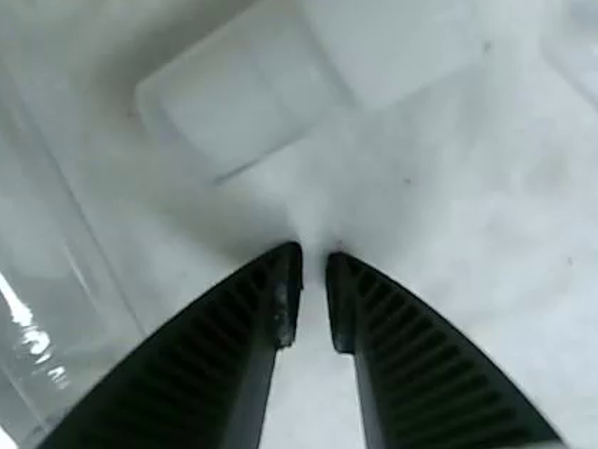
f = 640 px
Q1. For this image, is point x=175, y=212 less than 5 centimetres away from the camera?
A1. no

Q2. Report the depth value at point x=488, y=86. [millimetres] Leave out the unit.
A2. 106

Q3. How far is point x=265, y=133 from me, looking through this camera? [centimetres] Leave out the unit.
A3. 9

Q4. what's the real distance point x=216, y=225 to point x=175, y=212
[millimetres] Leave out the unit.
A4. 8

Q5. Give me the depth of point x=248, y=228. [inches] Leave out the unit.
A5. 5

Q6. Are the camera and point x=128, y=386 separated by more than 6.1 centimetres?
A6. yes

